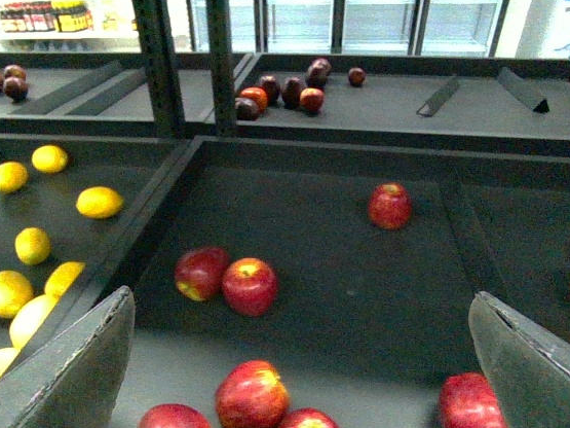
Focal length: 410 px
- What's the straight-line gap from fingertip to the red apple seen at <253, 400> in centimetres?
- about 38.5 centimetres
